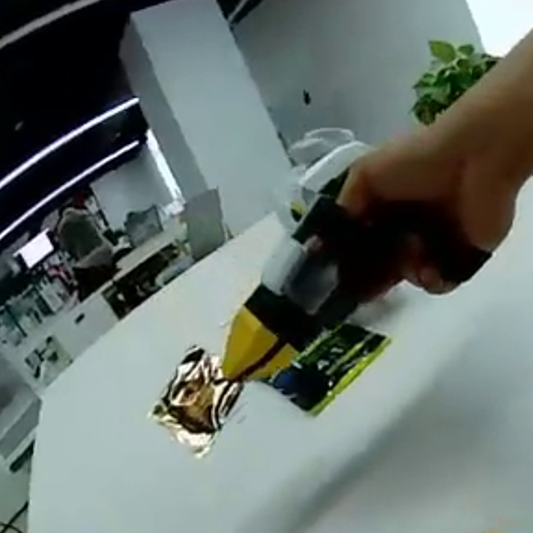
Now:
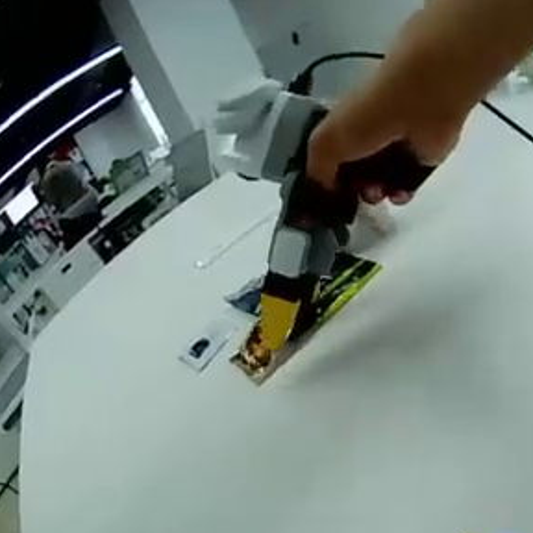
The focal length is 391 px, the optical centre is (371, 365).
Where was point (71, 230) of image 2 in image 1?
[85, 280]
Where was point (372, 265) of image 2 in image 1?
[382, 339]
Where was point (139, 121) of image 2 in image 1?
[154, 174]
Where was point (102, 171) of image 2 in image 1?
[117, 223]
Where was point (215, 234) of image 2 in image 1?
[229, 297]
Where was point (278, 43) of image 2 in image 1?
[290, 102]
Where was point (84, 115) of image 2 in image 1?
[102, 163]
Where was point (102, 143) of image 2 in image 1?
[118, 194]
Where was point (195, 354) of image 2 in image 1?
hidden
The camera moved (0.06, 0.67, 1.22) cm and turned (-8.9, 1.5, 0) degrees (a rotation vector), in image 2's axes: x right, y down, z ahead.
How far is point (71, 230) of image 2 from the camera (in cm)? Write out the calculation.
In image 1: (85, 280)
Lens distortion: too large to triangulate
Estimated depth ≈ 174.1 cm
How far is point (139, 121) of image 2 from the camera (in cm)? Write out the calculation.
In image 1: (154, 174)
Lens distortion: too large to triangulate
Estimated depth ≈ 409.3 cm
